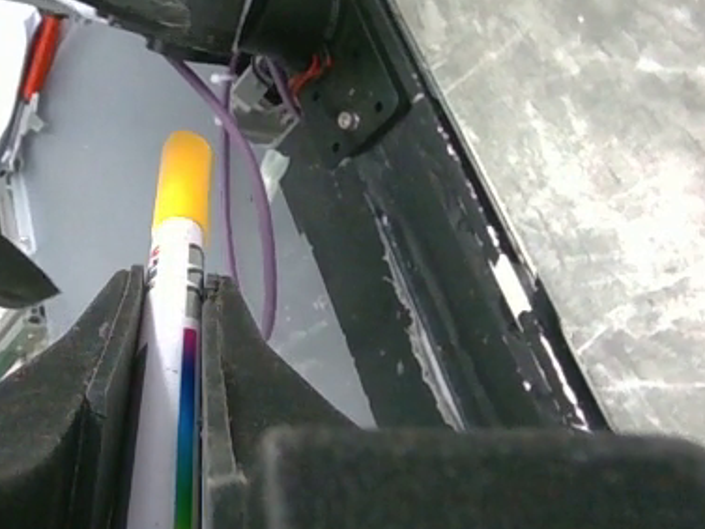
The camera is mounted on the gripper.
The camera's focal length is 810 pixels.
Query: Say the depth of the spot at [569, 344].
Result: 40.1 cm.
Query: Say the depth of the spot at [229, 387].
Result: 8.8 cm.
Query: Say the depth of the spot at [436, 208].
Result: 45.5 cm.
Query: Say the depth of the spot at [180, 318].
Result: 12.0 cm.
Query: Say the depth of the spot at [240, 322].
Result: 11.0 cm.
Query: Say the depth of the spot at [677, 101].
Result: 36.8 cm.
